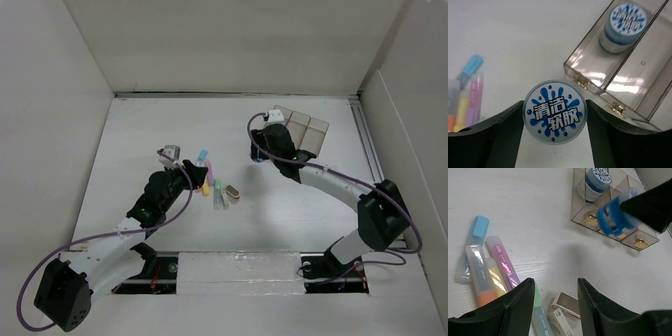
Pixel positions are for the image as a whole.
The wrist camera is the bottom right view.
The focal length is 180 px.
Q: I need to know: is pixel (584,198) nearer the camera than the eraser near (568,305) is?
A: Nope
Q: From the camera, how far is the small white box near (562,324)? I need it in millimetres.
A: Around 274mm
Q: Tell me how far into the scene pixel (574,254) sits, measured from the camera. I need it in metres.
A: Around 0.390m
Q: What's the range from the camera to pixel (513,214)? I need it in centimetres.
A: Around 36.0cm
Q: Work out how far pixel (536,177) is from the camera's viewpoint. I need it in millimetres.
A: Around 442mm
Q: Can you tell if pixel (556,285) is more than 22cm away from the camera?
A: Yep
